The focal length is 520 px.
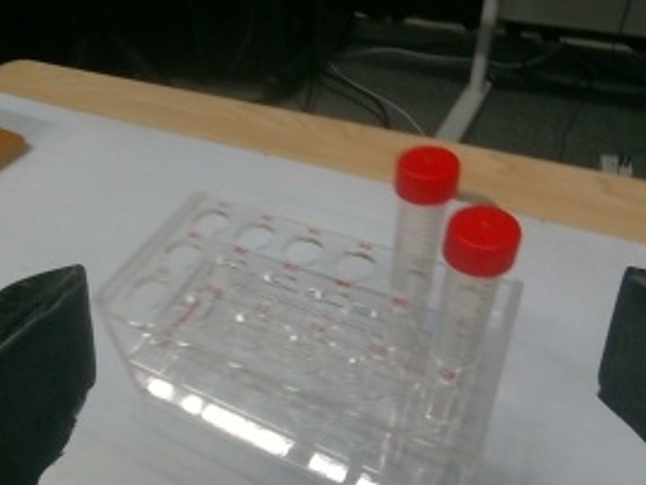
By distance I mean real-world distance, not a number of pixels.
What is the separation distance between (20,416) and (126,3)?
5.442 feet

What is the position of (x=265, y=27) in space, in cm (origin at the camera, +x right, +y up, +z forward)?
(-16.9, 62.2, 151.7)

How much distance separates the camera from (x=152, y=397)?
0.831ft

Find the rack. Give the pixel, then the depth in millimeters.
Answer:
(265, 354), 189 millimeters

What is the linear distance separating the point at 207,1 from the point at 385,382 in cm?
151.3

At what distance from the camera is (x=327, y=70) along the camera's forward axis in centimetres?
187.0

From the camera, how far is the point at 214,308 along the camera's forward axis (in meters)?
0.205

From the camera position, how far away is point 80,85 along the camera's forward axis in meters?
0.547

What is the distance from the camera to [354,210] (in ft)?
1.161

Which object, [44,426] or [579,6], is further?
[579,6]

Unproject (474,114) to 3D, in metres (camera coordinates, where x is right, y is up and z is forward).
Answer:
(0.446, 0.380, 1.585)

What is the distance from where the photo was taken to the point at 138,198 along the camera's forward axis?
37.0 centimetres

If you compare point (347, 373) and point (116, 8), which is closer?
point (347, 373)

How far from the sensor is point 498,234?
148 millimetres

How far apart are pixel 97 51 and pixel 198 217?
147.8cm

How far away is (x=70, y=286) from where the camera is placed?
0.251ft

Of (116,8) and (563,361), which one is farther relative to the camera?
(116,8)
